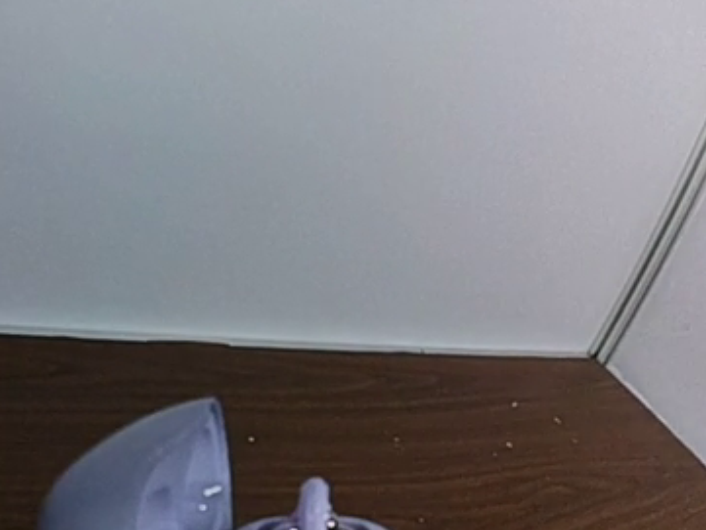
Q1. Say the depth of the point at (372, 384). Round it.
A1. 0.67 m.

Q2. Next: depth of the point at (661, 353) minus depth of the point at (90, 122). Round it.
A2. The gap is 0.41 m.

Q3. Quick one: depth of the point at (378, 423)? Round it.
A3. About 0.61 m from the camera.

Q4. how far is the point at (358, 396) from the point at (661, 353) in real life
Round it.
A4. About 0.54 m.

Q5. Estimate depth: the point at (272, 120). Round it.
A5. The camera is 0.58 m from the point at (272, 120).

